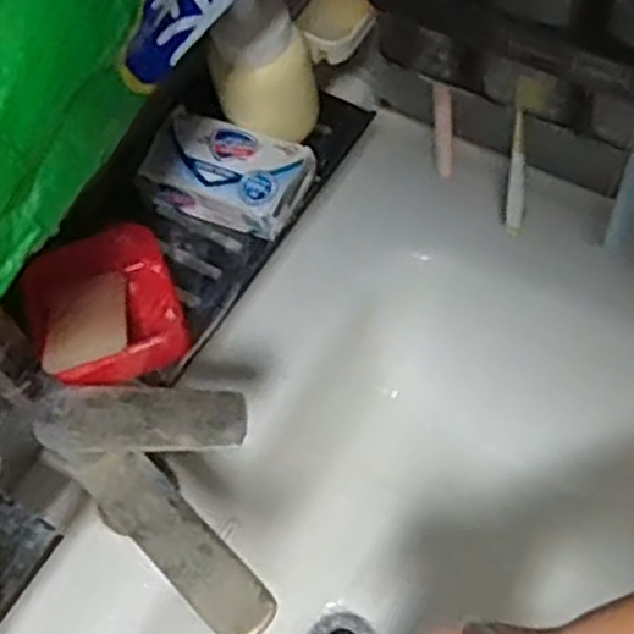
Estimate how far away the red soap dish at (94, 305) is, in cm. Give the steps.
Edges: (78, 239), (132, 382)
Actual size: about 9.3 cm
Apparent size = sqrt((132 - 78)^2 + (382 - 239)^2) = 153 px
Focal length: about 890 px
Depth = focal length * actual size / apparent size = 890 * 9.3 / 153 = 54.1 cm
